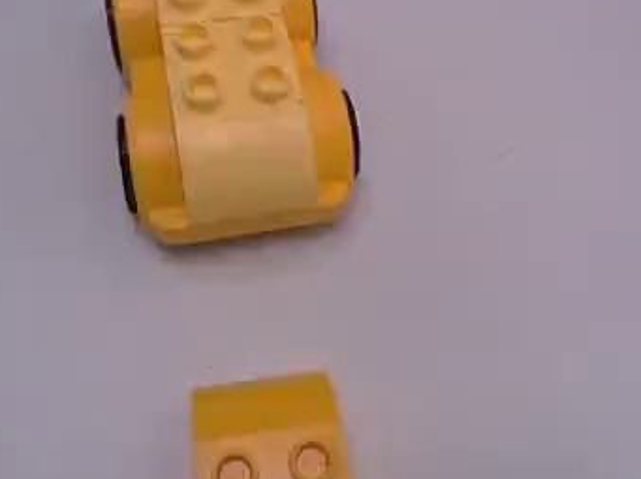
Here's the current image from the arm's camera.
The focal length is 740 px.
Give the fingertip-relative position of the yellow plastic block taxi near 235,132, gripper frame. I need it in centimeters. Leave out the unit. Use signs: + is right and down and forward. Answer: -2.1, -0.7, +9.2
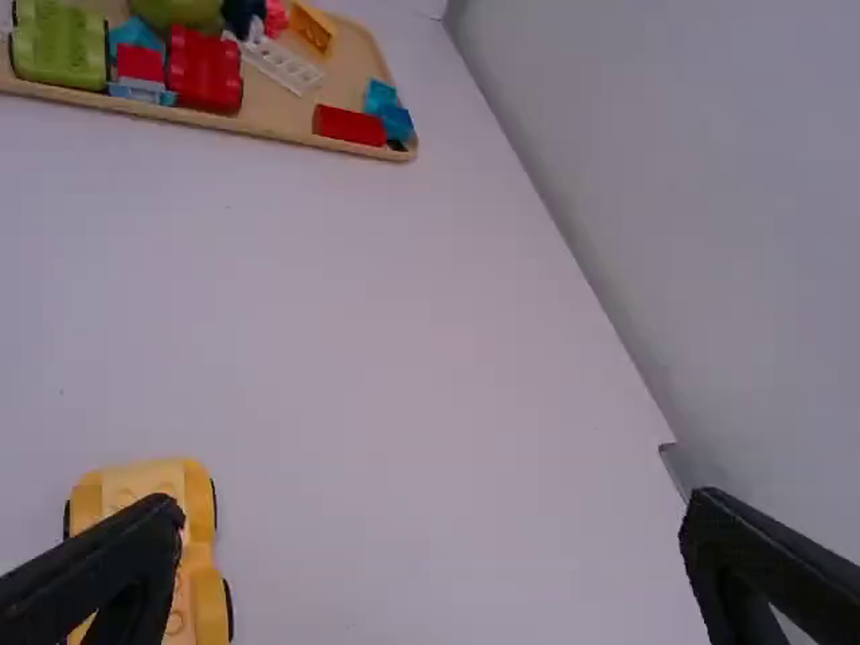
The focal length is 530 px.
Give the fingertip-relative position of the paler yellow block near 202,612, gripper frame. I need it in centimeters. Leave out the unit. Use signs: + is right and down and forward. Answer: -9.6, +12.7, +7.2
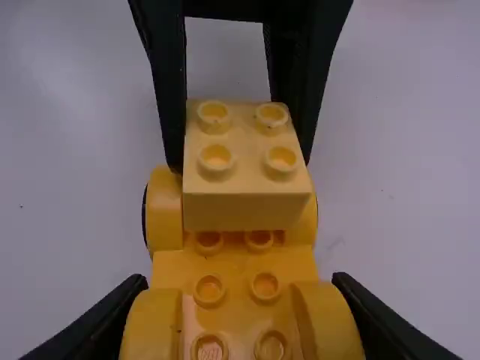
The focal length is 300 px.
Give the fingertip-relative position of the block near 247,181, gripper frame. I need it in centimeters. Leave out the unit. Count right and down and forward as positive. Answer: +0.1, -4.0, -0.3
